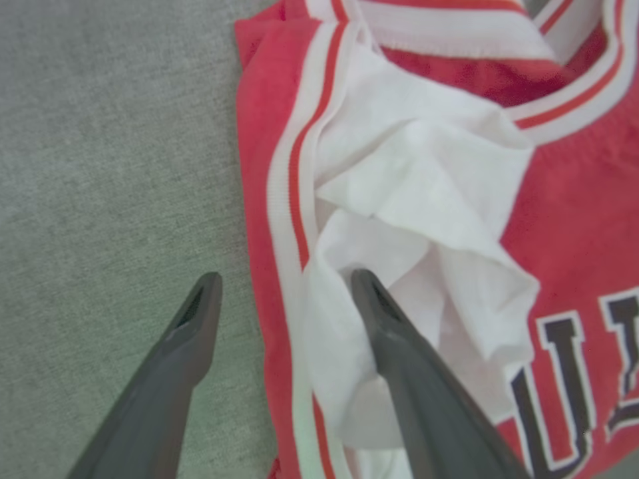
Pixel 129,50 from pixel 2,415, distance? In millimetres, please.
My estimate is 150 mm.
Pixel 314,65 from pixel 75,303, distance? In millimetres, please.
My estimate is 121 mm.
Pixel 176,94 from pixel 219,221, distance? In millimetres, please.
My estimate is 51 mm.
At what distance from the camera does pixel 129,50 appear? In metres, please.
Depth: 0.115 m.
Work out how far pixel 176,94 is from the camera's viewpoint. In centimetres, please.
I'd estimate 11.8 cm.
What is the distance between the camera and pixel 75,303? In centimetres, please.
The depth is 11.5 cm.
